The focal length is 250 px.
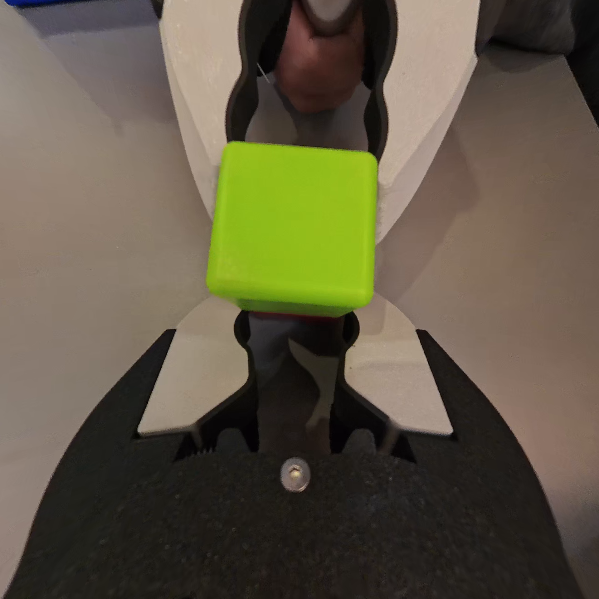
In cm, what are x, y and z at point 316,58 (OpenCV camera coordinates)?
(0.7, -10.1, 10.5)

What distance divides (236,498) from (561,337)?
0.187 metres

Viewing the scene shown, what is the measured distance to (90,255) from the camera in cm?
14.7

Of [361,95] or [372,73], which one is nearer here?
[372,73]

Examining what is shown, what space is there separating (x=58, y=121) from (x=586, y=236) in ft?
1.133

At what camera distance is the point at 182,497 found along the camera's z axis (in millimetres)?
46

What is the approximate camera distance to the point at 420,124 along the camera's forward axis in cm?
7.0

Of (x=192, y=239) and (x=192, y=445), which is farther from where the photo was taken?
(x=192, y=239)

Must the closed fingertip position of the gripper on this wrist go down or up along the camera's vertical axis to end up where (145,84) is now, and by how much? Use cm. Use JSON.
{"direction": "up", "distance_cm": 13.8}

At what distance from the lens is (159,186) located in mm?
157

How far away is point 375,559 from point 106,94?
264mm

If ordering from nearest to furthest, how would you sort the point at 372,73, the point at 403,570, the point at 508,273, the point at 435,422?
the point at 403,570 → the point at 435,422 → the point at 372,73 → the point at 508,273

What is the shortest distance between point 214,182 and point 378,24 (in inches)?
2.62

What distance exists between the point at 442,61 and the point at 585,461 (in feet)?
0.632

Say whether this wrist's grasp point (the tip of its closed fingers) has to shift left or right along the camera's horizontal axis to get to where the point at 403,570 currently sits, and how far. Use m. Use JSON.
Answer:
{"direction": "right", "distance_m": 0.017}

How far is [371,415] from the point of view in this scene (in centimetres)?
6.5

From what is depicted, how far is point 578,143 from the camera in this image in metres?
0.168

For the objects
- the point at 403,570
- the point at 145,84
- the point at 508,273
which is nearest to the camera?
the point at 403,570

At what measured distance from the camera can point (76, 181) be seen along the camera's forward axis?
157 millimetres

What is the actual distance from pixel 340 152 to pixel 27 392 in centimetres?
18.8

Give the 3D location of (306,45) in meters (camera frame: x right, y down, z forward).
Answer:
(0.003, -0.104, 0.103)

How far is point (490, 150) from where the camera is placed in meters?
0.167

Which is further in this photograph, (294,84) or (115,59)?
(115,59)

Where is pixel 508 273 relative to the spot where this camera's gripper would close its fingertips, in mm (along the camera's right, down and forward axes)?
(126, -6, 6)

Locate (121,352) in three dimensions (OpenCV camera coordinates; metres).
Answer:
(-0.097, 0.029, 0.137)

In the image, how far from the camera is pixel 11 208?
15.3 centimetres

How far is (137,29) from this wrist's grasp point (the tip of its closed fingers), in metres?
0.223
